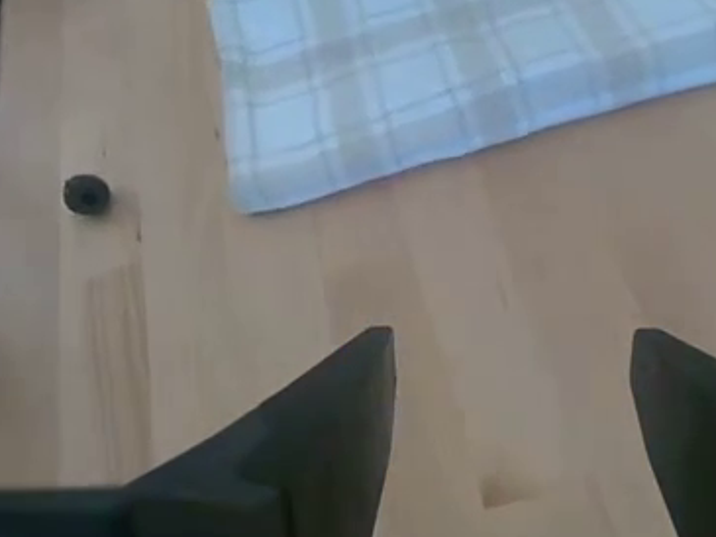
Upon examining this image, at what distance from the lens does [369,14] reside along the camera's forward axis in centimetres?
38.3

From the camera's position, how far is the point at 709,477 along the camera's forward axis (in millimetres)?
75

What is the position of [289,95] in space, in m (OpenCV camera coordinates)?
(-0.037, -0.099, 0.372)

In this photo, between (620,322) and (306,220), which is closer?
(620,322)

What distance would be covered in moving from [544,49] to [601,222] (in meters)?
0.10

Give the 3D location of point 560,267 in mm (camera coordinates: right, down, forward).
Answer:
(100, 0, 301)

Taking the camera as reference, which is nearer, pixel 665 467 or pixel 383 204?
pixel 665 467

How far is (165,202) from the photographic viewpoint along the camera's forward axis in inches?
15.07

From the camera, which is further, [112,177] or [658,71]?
[112,177]

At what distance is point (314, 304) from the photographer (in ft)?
1.08

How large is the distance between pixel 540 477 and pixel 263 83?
0.27 meters

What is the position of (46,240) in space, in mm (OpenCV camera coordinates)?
(-175, -17, 394)

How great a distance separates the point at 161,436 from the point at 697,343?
255 millimetres

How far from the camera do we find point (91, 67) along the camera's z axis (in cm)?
45.1

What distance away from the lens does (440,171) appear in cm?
34.3

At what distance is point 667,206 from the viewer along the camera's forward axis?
0.30m

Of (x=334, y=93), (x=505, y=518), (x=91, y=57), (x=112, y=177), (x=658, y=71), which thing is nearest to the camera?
(x=505, y=518)

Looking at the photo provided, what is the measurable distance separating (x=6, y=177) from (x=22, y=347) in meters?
0.12

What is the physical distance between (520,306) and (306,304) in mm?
108

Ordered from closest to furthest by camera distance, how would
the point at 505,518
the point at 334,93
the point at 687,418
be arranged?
the point at 687,418 → the point at 505,518 → the point at 334,93

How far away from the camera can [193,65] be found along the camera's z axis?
428 millimetres

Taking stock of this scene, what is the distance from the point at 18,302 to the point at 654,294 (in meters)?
0.34

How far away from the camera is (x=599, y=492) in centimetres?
25.3
